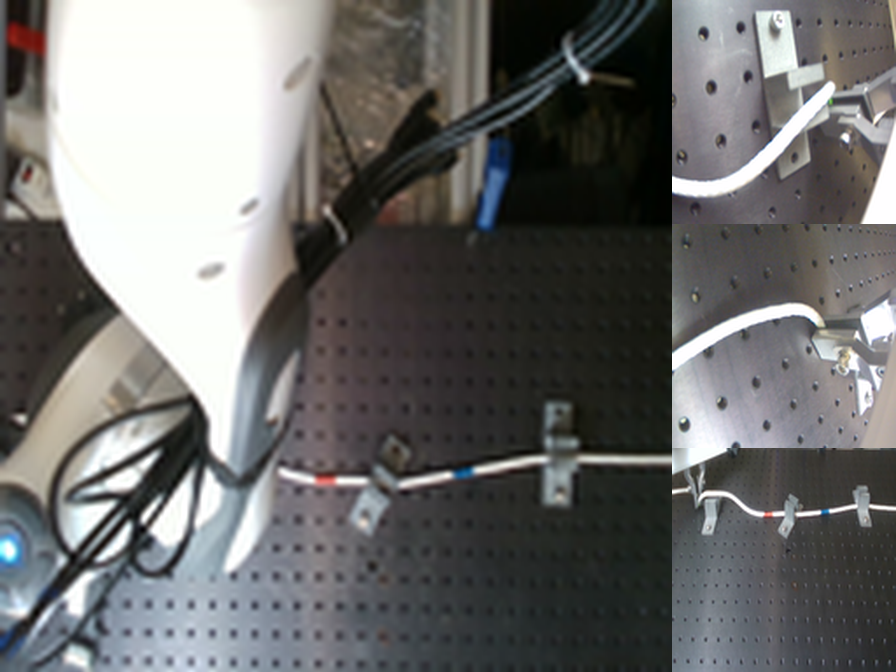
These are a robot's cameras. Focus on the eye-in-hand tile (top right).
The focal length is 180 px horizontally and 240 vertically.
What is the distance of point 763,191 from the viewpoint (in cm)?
12.4

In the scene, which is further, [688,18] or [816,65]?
[816,65]

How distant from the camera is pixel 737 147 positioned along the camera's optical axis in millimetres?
113

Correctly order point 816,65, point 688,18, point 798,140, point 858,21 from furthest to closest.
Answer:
point 858,21
point 798,140
point 816,65
point 688,18

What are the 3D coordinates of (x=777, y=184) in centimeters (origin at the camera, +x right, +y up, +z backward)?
(-0.6, -3.9, -13.1)

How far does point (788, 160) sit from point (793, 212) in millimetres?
36

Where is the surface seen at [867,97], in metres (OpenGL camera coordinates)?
(0.054, 0.008, -0.113)

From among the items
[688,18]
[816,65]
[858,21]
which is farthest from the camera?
[858,21]

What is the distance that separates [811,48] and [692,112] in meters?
0.101

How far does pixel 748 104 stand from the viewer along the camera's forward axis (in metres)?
0.117

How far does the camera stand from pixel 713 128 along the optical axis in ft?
0.339

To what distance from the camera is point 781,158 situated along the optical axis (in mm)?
128

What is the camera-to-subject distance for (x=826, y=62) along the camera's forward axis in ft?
0.530

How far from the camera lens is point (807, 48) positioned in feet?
0.483

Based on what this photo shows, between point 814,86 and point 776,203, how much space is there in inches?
3.04

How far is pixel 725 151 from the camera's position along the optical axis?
0.108 meters

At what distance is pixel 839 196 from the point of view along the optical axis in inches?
6.93

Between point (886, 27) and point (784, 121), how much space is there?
225 mm

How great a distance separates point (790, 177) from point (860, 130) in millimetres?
63

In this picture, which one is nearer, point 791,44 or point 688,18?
point 688,18

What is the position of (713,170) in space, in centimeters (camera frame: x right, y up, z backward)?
(-4.4, -2.6, -10.3)

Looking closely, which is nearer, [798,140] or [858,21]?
[798,140]

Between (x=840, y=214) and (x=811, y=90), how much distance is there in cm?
10.7
